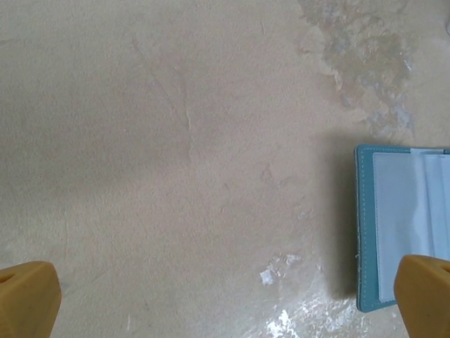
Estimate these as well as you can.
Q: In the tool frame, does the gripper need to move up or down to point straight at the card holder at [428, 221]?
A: Down.
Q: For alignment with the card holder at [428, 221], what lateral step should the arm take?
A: Right by 14.9 cm.
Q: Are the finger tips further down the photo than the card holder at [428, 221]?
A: Yes.
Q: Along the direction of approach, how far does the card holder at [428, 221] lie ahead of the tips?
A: Approximately 12.8 cm.
